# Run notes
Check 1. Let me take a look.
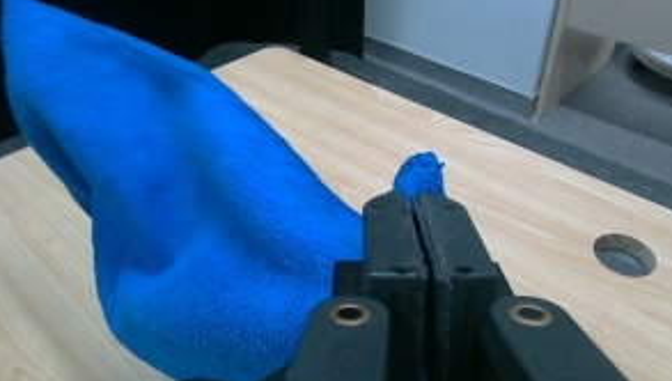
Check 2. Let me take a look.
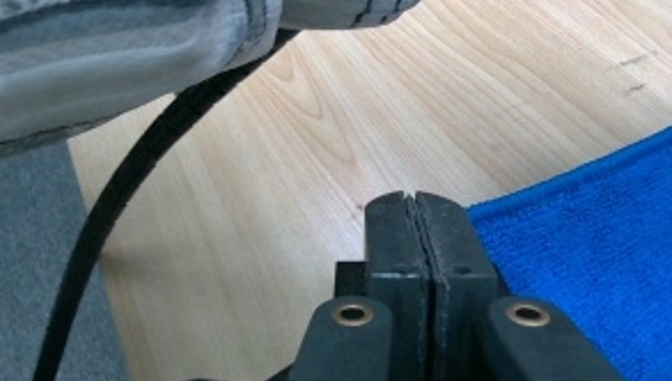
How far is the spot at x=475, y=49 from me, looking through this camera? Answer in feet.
1.0
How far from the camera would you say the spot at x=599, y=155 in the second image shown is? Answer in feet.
0.8
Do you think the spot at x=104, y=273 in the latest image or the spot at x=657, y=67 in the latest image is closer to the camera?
spot at x=104, y=273 in the latest image
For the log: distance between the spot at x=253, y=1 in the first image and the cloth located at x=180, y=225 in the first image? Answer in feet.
5.9
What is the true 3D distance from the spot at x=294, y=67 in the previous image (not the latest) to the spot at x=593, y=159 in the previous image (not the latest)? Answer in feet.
3.7
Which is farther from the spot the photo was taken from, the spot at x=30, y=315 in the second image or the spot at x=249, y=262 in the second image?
spot at x=30, y=315 in the second image
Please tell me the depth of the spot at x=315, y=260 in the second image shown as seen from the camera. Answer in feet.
0.7
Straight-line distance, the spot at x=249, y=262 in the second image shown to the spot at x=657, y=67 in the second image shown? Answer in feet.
0.9
